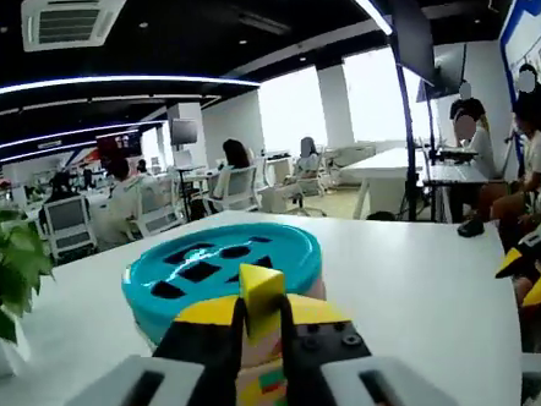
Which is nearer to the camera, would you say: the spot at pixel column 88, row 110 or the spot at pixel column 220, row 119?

The spot at pixel column 88, row 110.

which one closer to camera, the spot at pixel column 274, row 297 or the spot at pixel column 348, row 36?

The spot at pixel column 274, row 297.

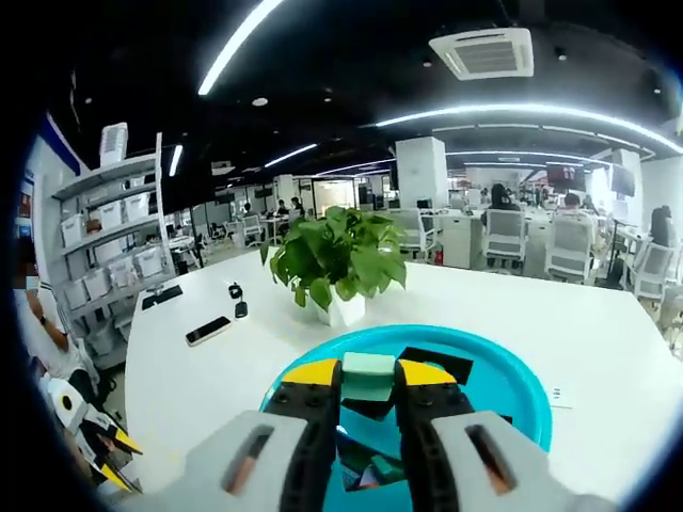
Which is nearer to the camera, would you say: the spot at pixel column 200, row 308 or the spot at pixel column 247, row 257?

The spot at pixel column 200, row 308.

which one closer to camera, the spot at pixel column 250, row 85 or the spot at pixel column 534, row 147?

The spot at pixel column 250, row 85.

